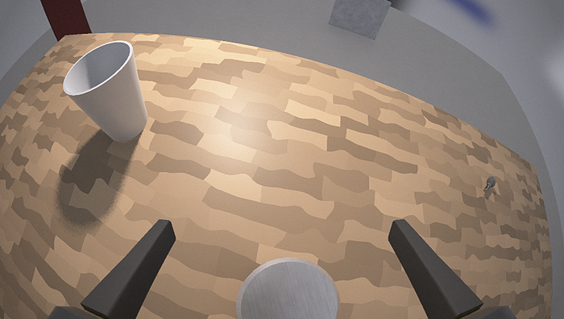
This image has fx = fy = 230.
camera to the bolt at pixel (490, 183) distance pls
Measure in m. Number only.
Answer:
0.272
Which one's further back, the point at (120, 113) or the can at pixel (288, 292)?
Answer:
point at (120, 113)
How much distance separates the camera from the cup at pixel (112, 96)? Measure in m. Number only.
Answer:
0.168
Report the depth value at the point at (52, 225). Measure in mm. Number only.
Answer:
163
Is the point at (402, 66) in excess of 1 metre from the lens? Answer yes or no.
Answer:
yes
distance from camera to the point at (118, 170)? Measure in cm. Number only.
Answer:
21.5
